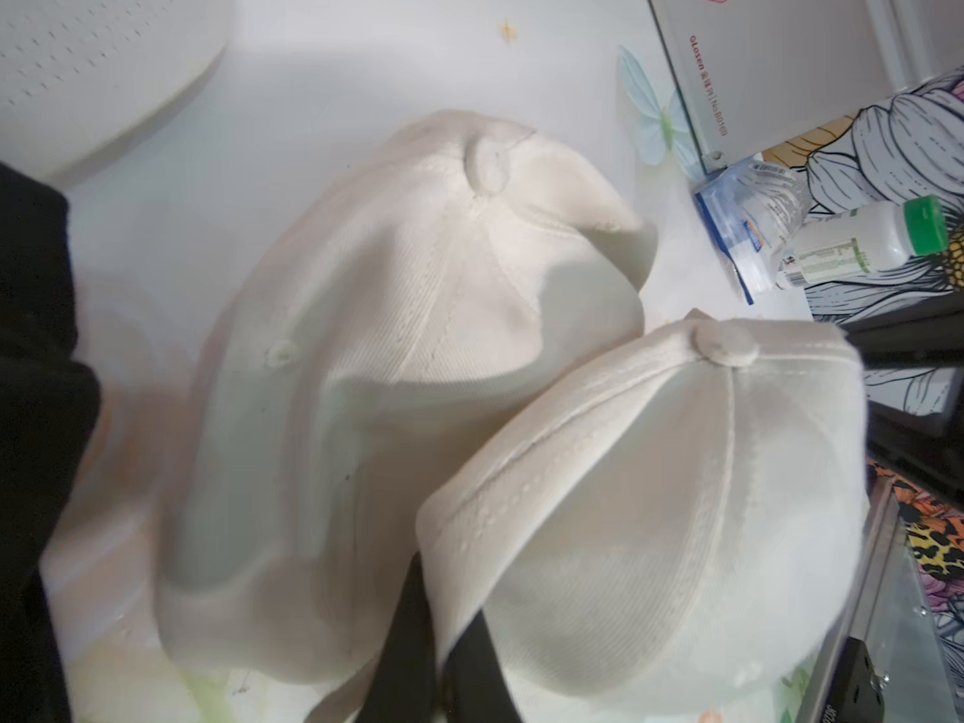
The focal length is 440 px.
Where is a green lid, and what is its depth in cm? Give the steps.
Location: (924, 215)
Edge pixels: (919, 198), (933, 254)
Apparent size = √((933 - 919)² + (254 - 198)²) = 58 px
True size ≈ 3.9 cm
Depth = focal length × true size / apparent size = 440 × 3.9 / 58 = 29.6 cm
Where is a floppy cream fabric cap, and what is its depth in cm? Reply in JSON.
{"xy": [453, 279], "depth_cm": 10.4}
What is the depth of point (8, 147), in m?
0.12
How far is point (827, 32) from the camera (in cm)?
28.0
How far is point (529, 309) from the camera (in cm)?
10.9
